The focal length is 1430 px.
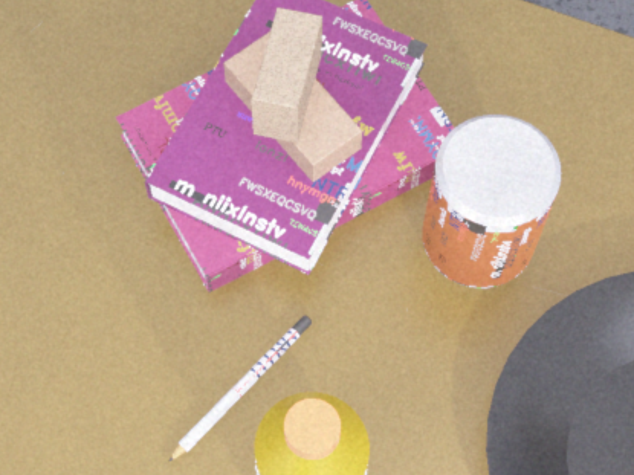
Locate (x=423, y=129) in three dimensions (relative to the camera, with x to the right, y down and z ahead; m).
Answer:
(0.071, -0.072, 0.962)

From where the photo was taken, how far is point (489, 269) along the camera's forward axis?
0.914m

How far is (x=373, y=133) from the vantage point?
36.64 inches

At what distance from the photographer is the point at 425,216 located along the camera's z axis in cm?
93.3

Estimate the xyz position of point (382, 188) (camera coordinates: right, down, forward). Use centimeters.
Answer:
(4.3, -3.2, 94.7)

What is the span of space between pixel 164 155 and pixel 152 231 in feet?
0.209

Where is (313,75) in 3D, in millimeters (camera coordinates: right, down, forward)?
(-2, -102, 904)

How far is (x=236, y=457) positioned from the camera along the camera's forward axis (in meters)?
0.903

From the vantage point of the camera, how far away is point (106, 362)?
0.926 m

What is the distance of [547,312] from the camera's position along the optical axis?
919 millimetres

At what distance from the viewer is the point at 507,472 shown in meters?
0.883

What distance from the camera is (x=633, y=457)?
35.55 inches

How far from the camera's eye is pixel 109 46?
1.017m
